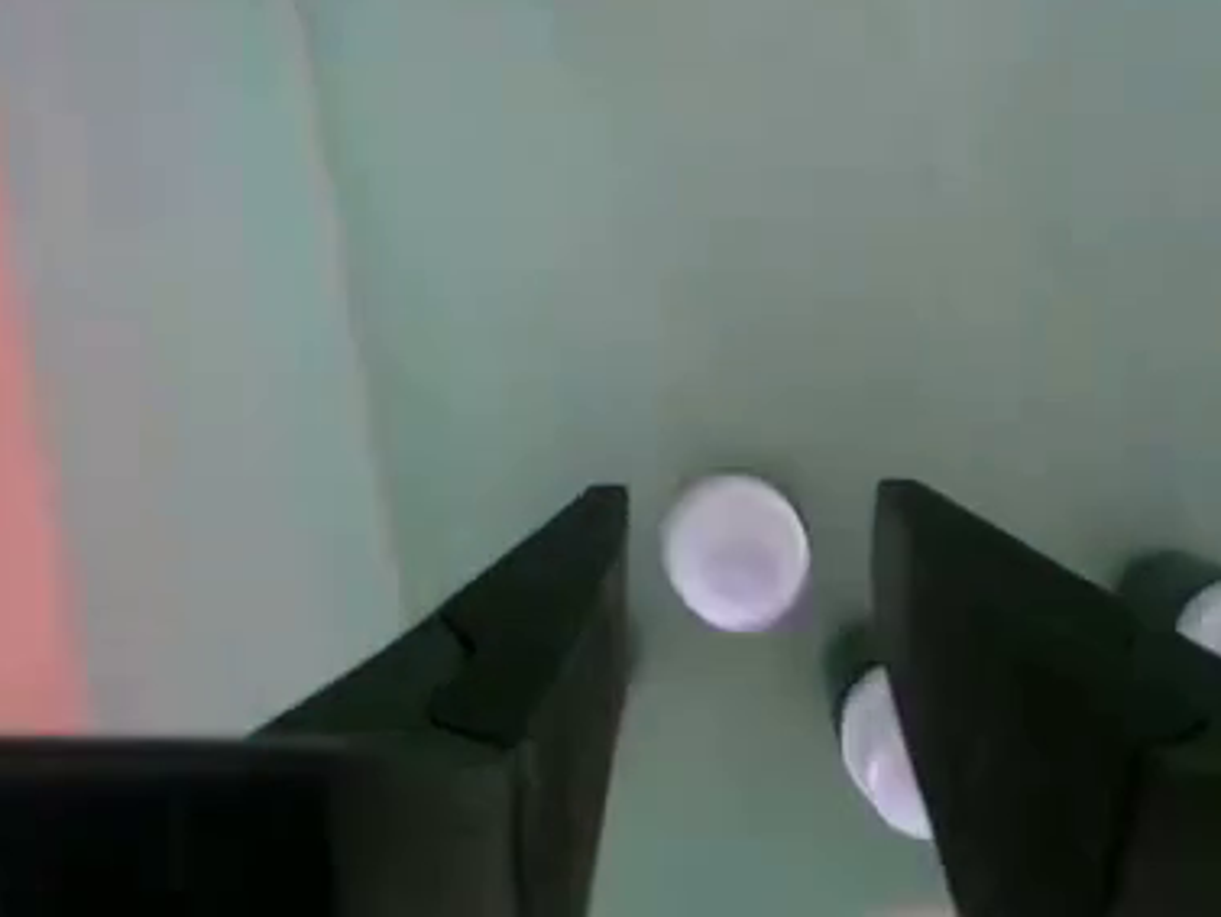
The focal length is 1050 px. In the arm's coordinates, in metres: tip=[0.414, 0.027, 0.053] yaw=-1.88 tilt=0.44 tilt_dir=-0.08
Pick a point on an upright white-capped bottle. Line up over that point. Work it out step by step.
Upright white-capped bottle: at (740, 549)
Spot straight below the gripper: (769, 507)
Gap right in the image ≈ -0.004 m
Gap up in the image ≈ -0.006 m
Image right, in the arm's axes = (cos(yaw), sin(yaw)) = (cos(-1.88), sin(-1.88)) = (-0.304, -0.953)
Image up, in the arm's axes = (-sin(yaw), cos(yaw)) = (0.953, -0.304)
Move = gap right × image right + gap up × image up = -0.004 × (-0.304, -0.953) + (-0.006) × (0.953, -0.304) = (-0.005, 0.006) m
Target = tip + move = (0.414, 0.027) + (-0.005, 0.006) = (0.409, 0.033) m
Distance to move = √((-0.005)² + 0.006²) = 0.008 m
Lined up before the move (within 0.02 m)? 0.008 < 0.02, so yes
